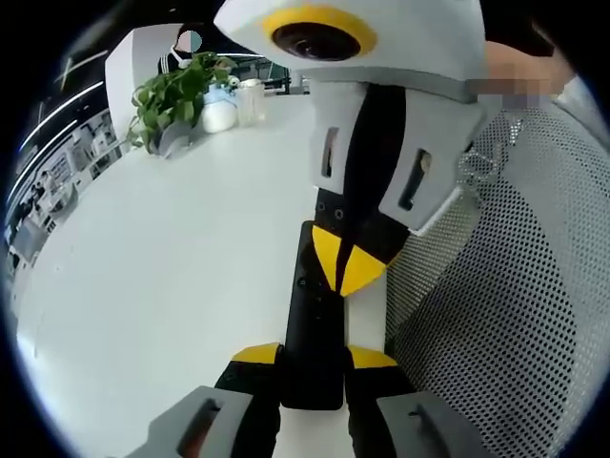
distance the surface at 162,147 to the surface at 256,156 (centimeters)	29.0
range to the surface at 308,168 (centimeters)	28.8
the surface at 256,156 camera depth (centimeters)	32.4
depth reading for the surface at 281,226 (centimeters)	20.8
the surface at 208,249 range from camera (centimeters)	18.9
